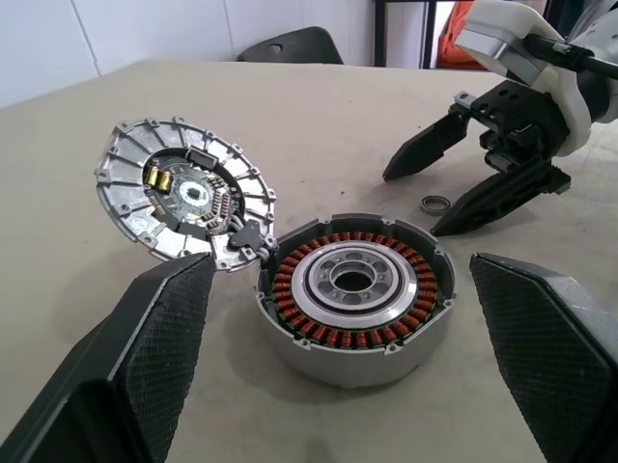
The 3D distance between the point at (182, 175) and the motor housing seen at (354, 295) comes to 0.102 metres.
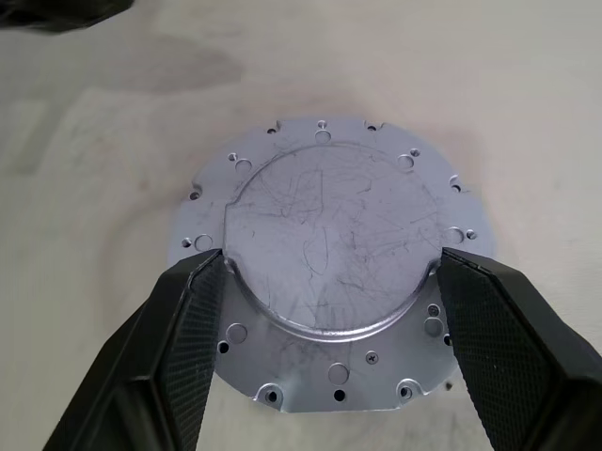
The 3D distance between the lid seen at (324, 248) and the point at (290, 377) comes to 0.033 metres.
